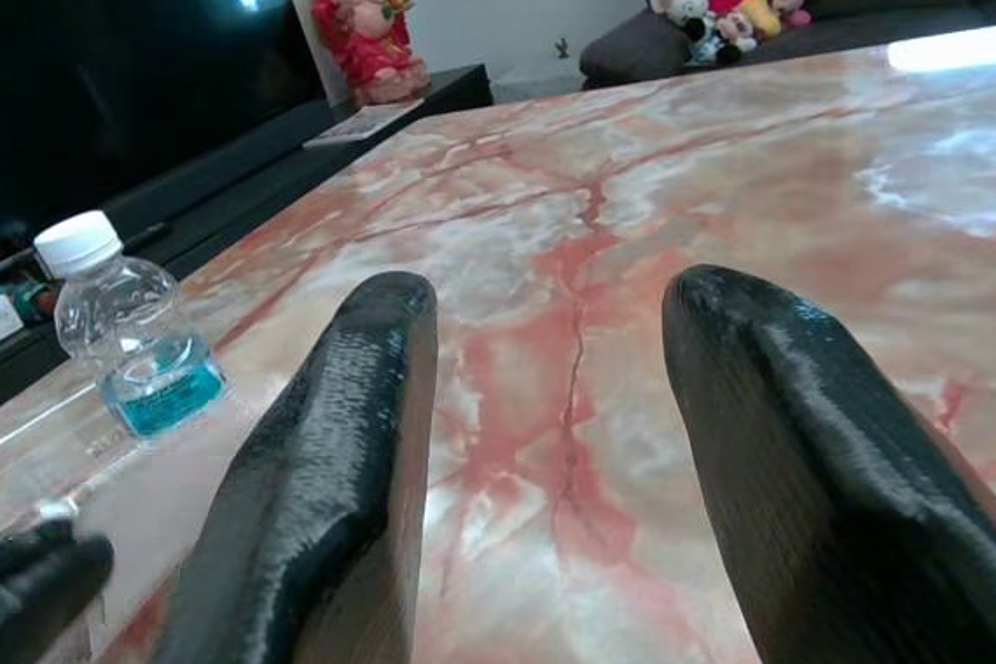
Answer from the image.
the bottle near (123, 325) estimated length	0.098 meters.
